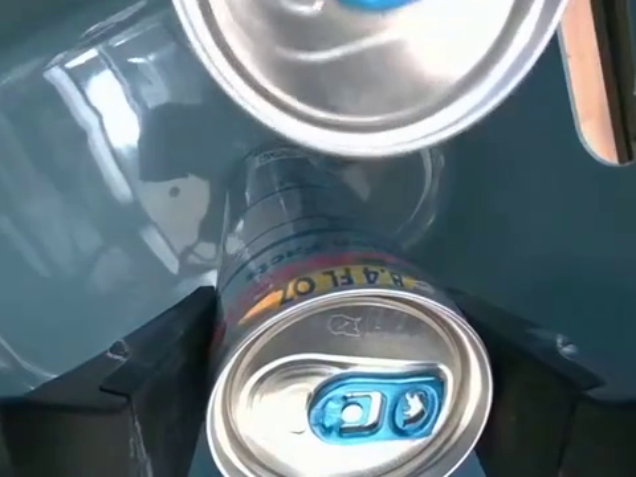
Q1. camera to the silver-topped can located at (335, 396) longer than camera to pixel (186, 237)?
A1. no

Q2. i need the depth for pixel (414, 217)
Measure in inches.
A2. roughly 8.1 in

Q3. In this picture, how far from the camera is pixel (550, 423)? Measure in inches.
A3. roughly 2.6 in

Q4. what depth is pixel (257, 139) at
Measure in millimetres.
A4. roughly 187 mm

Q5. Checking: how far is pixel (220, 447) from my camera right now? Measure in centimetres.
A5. roughly 7.5 cm

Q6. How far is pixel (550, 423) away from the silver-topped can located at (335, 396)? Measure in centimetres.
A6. roughly 3.3 cm

